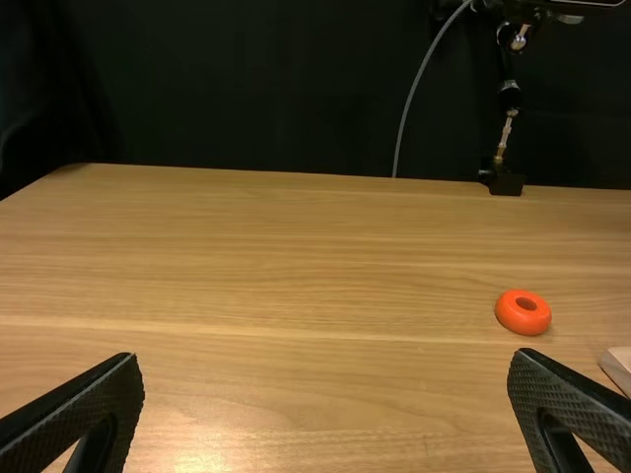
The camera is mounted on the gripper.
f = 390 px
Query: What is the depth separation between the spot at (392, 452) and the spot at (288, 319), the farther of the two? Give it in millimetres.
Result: 95
